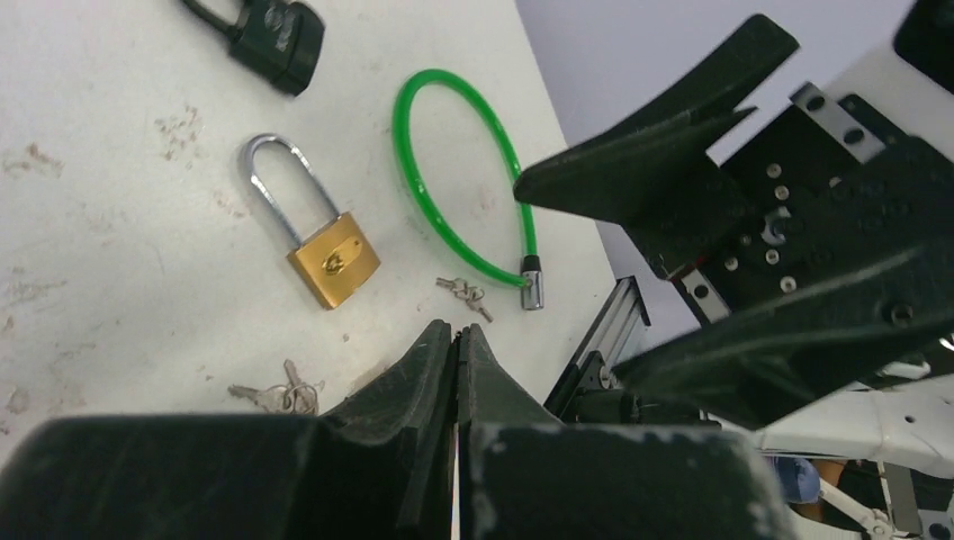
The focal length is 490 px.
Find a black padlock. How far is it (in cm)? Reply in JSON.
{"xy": [276, 34], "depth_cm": 30.5}
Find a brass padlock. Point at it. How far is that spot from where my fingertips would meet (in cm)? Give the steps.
Where the fingertips would meet: pixel (457, 331), depth ≈ 14.9 cm
Brass padlock: pixel (332, 259), depth ≈ 32.1 cm
Forward = object depth − fingertip depth = 32.1 − 14.9 = 17.2 cm
Right of the fingertips ≈ -8.9 cm
Down from the fingertips ≈ -2.8 cm
Straight-line distance = √(forward² + right² + down²) = √(17.2² + (-8.9)² + (-2.8)²) = 19.6 cm
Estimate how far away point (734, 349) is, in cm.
14.3
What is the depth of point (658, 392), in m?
0.147
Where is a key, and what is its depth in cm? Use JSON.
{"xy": [269, 398], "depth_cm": 28.6}
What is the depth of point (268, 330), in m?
0.294
